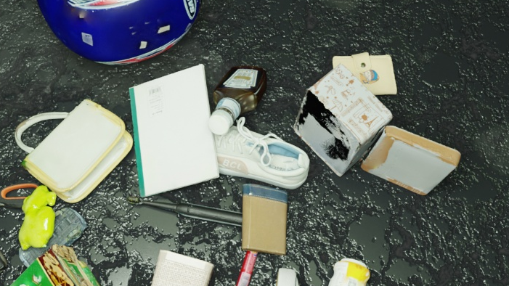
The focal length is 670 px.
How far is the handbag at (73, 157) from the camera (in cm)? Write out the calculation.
Edge pixels: (110, 111), (40, 182)
Real size ≈ 17.2 cm
Size in pixels = √((110 − 40)² + (182 − 111)²) = 100 px
Distance = focal length × real size ÷ size in pixels = 670 × 17.2 ÷ 100 = 115.2 cm
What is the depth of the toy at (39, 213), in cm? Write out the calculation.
Edge pixels: (42, 185), (33, 247)
Real size ≈ 10.2 cm
Size in pixels = √((42 − 33)² + (247 − 185)²) = 63 px
Distance = focal length × real size ÷ size in pixels = 670 × 10.2 ÷ 63 = 108.5 cm
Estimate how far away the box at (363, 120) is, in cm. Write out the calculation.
Edge pixels: (305, 91), (433, 188)
Real size ≈ 27.3 cm
Size in pixels = √((433 − 305)² + (188 − 91)²) = 161 px
Distance = focal length × real size ÷ size in pixels = 670 × 27.3 ÷ 161 = 113.6 cm
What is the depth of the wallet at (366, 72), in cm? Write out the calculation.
Edge pixels: (332, 66), (393, 66)
Real size ≈ 11.3 cm
Size in pixels = 393 − 332 = 61 px
Distance = focal length × real size ÷ size in pixels = 670 × 11.3 ÷ 61 = 124.1 cm
